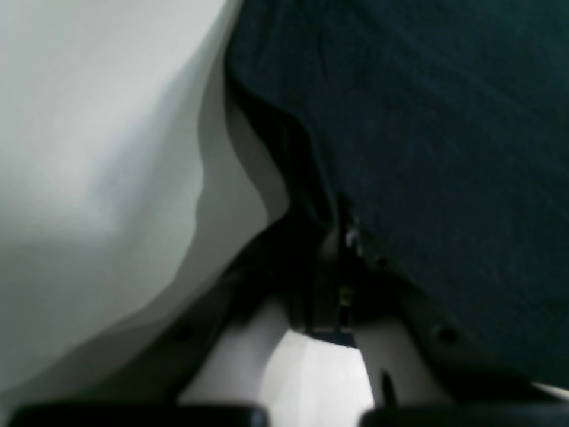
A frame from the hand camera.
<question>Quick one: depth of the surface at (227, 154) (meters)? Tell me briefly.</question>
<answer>Somewhere near 0.114 m.</answer>
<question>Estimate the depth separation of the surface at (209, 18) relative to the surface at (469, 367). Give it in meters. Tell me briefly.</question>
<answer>The surface at (209, 18) is farther by 0.064 m.</answer>
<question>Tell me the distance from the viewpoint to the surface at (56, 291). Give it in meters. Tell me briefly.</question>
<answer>Looks like 0.089 m.</answer>
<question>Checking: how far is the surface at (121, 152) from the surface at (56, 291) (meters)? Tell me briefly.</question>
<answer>Roughly 0.041 m in a straight line.</answer>
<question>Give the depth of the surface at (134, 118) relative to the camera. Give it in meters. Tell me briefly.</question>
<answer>The surface at (134, 118) sits about 0.102 m away.</answer>
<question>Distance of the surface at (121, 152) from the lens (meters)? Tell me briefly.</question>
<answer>I'd say 0.099 m.</answer>
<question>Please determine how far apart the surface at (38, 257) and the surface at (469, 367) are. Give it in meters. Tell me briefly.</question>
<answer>~0.102 m</answer>
